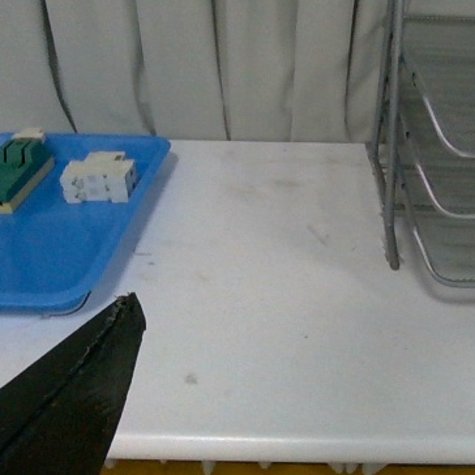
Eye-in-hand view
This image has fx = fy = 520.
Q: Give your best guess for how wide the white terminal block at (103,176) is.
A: 8.5 centimeters
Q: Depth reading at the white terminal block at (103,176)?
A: 60.3 centimeters
